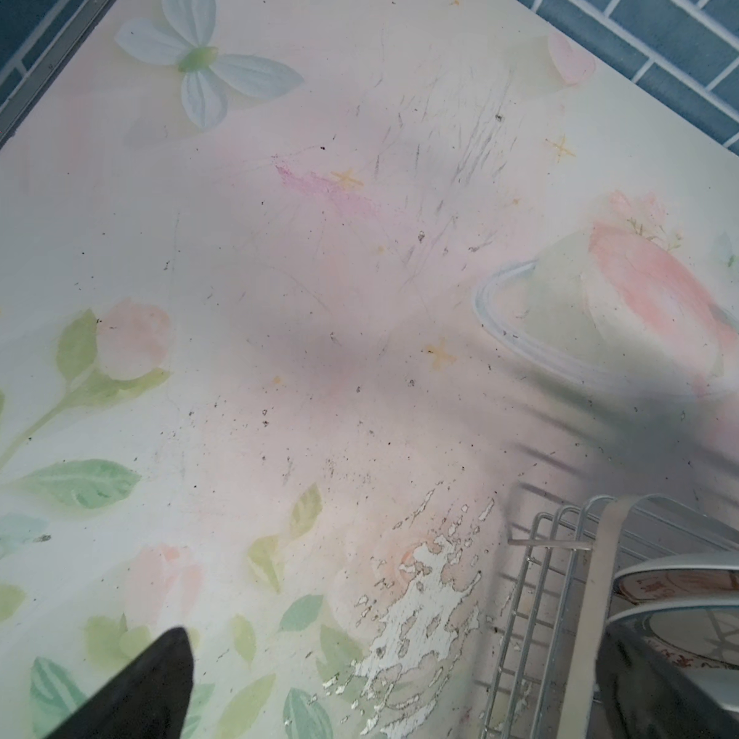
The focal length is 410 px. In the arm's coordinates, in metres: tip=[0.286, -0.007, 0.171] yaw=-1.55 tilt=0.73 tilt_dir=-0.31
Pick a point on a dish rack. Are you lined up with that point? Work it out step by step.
Dish rack: at (541, 678)
Where the gripper would land if lowered straight down: (310, 556)
Offset right in the image ≈ 0.152 m
Offset up in the image ≈ -0.077 m
Image right, in the arm's axes = (cos(yaw), sin(yaw)) = (cos(-1.55), sin(-1.55)) = (0.021, -1.000)
Image up, in the arm's axes = (-sin(yaw), cos(yaw)) = (1.000, 0.021)
Move = offset right × image right + offset up × image up = 0.152 × (0.021, -1.000) + (-0.077) × (1.000, 0.021) = (-0.074, -0.154) m
Target = tip + move = (0.286, -0.007) + (-0.074, -0.154) = (0.212, -0.161) m
Length of the move = √((-0.074)² + (-0.154)²) = 0.171 m
Lined up (within 0.02 m)? 0.171 ≥ 0.02, so no
